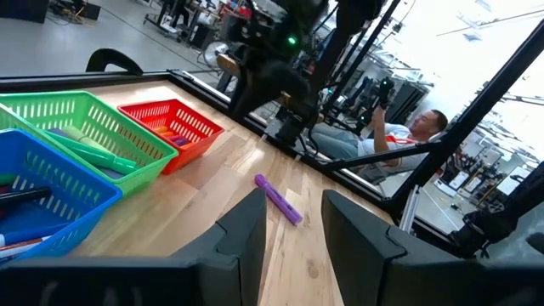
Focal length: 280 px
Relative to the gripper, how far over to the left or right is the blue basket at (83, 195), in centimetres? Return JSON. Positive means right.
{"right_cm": -18.2}
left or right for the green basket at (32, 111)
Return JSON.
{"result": "left"}
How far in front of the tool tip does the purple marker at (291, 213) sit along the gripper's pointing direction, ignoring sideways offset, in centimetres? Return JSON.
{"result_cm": 31.0}
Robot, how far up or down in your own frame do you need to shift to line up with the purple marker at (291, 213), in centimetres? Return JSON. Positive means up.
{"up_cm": -19.7}
